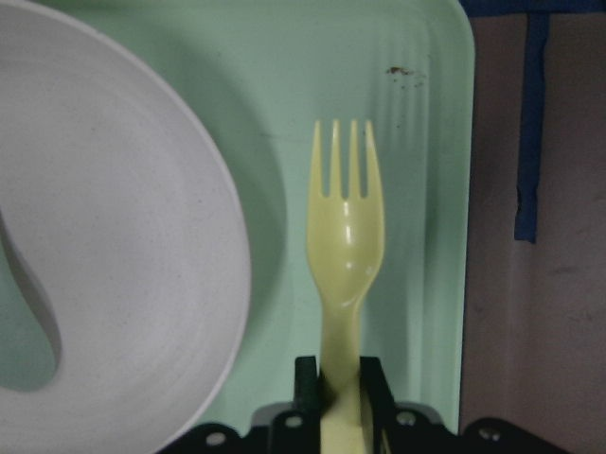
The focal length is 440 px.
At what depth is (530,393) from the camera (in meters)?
0.215

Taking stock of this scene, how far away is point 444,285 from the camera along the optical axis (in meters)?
0.199

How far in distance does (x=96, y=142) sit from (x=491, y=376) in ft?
0.686

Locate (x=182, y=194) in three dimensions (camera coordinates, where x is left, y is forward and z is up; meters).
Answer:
(0.051, 0.185, 0.014)

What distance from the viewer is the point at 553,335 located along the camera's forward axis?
0.688ft

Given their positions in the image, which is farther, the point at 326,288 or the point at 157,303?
the point at 157,303

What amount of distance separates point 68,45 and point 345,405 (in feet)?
0.527

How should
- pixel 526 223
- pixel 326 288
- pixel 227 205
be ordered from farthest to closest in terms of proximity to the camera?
pixel 526 223 → pixel 227 205 → pixel 326 288

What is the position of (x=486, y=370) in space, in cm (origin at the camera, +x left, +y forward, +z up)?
(-8.8, 21.2, -6.8)

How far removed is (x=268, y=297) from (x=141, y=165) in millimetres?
79

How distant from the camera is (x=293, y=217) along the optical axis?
19.3 cm

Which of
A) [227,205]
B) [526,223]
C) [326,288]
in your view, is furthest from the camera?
[526,223]

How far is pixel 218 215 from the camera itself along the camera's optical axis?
0.596 feet

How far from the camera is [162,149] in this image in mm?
180

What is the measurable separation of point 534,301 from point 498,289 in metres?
0.019

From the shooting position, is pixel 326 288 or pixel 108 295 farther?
pixel 108 295

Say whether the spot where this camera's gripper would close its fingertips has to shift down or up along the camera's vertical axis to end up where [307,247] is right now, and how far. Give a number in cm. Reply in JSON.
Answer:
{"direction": "up", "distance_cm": 5.1}

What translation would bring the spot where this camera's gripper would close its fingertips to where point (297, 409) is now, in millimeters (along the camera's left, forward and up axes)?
(14, -39, 8)

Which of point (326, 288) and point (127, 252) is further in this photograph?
point (127, 252)

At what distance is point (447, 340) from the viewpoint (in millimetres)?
204

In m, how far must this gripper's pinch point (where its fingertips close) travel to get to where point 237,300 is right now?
0.057

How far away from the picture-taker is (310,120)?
18.6 cm

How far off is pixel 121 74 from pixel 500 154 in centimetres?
15.9

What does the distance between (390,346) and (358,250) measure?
7.8 centimetres

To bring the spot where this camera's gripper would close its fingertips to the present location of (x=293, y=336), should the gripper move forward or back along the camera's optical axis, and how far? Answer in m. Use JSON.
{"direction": "forward", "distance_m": 0.042}

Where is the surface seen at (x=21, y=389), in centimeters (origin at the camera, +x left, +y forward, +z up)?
(13.0, 20.0, -7.4)

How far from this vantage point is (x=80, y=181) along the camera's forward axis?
18.4 cm
